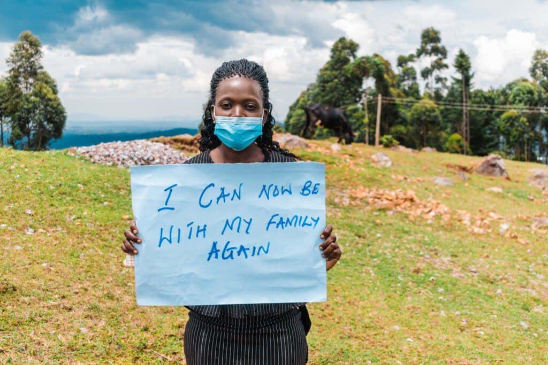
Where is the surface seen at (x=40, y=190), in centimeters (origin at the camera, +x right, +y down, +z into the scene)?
(-354, 12, 648)

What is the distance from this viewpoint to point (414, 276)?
6.16 meters

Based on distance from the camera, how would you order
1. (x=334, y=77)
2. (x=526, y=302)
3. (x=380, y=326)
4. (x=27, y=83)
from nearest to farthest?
(x=380, y=326), (x=526, y=302), (x=27, y=83), (x=334, y=77)

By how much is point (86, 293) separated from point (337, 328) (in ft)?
8.40

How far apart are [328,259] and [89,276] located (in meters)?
3.60

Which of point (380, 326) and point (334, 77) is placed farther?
point (334, 77)

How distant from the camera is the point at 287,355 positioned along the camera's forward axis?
1767mm

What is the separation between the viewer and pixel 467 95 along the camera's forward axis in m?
33.4

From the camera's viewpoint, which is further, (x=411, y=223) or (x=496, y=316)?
(x=411, y=223)

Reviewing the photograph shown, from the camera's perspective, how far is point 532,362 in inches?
164

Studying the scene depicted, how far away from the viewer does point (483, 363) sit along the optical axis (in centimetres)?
406

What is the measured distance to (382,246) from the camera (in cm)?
718

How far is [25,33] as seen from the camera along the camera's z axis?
927 inches

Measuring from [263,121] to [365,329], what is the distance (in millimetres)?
3392

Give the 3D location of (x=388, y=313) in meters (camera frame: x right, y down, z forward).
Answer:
(1.34, 1.54, 4.98)

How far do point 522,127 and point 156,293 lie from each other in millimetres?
34322

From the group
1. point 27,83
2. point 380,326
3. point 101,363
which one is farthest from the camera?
point 27,83

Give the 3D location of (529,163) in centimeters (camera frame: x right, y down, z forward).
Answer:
(1232, -93, 2058)

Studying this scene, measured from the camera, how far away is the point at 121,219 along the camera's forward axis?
6.26m

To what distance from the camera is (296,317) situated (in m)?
1.87

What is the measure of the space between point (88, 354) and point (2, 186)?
417cm

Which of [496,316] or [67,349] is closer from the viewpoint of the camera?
[67,349]

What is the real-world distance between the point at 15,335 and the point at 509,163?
2056 centimetres
